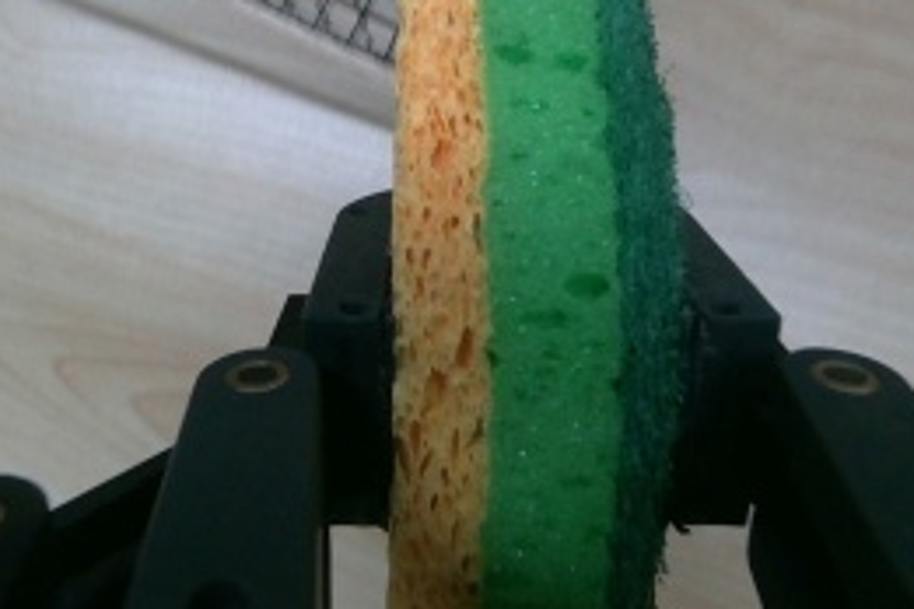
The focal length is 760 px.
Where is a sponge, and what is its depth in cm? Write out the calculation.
Location: (541, 313)
Edge pixels: (392, 287), (680, 291)
Apparent size = √((680 − 392)² + (291 − 287)²) = 288 px
Physical size ≈ 2.7 cm
Distance = focal length × physical size ÷ apparent size = 760 × 2.7 ÷ 288 = 7.1 cm
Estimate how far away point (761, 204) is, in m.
0.233
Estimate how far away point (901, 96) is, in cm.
23.6
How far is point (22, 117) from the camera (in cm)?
25.2
